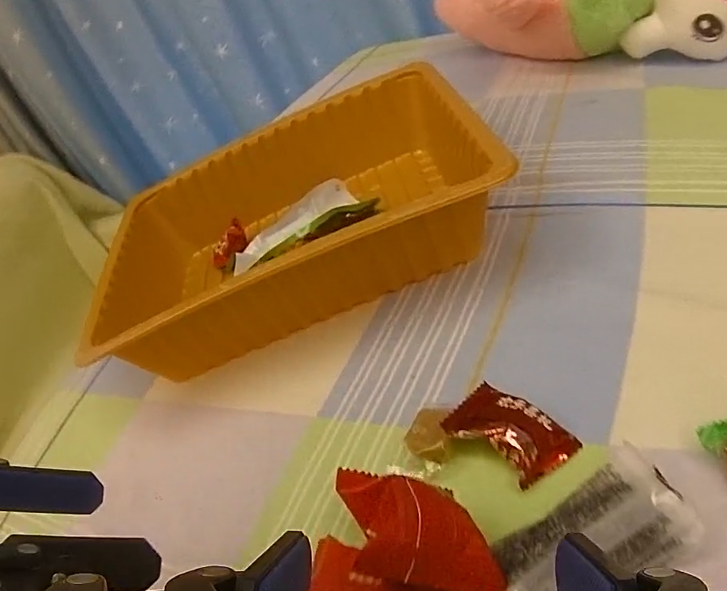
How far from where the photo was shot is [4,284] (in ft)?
3.72

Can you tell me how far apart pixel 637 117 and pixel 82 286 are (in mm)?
1235

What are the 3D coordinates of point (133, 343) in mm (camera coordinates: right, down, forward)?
(-135, 24, 330)

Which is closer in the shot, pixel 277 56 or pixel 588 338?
pixel 588 338

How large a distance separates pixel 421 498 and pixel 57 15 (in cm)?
134.4

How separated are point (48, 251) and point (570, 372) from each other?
1.26 metres

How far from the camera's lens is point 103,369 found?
0.43 meters

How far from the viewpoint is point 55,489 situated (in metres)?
0.22

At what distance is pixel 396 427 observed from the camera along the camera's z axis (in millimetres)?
279

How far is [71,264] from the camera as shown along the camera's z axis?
1265 mm

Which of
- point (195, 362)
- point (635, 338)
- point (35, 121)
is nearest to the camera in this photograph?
point (635, 338)

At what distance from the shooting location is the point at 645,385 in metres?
0.24

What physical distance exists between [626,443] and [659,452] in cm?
2.2

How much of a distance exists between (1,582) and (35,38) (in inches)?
51.57

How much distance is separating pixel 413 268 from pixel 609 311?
115mm

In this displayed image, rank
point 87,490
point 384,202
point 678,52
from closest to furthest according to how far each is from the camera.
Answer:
point 87,490 → point 384,202 → point 678,52

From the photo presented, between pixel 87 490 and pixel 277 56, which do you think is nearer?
pixel 87 490

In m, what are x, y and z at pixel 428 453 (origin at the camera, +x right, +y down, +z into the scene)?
(0.028, 0.067, 0.248)

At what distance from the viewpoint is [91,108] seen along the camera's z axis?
1.21 m

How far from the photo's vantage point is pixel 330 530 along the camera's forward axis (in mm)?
248

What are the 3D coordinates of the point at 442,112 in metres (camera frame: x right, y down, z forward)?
(0.050, -0.125, 0.390)

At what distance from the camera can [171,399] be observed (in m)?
0.37
